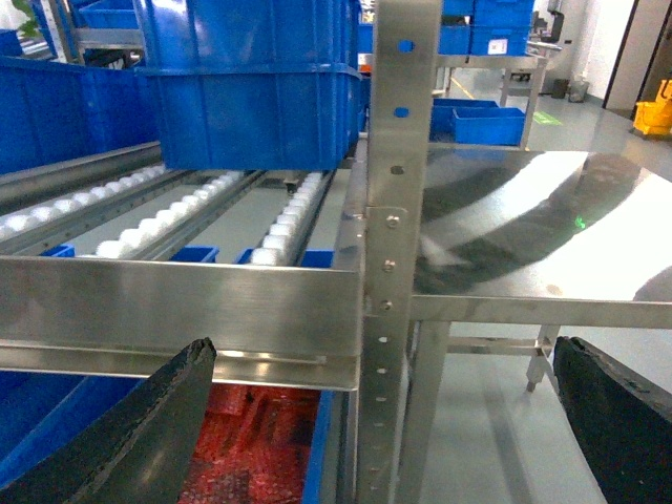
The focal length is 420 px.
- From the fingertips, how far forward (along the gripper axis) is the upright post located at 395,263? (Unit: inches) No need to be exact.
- 11 in
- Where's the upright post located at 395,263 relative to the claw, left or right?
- Right
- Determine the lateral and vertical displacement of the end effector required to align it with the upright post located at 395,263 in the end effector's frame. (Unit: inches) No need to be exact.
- Right: 1 in / down: 5 in
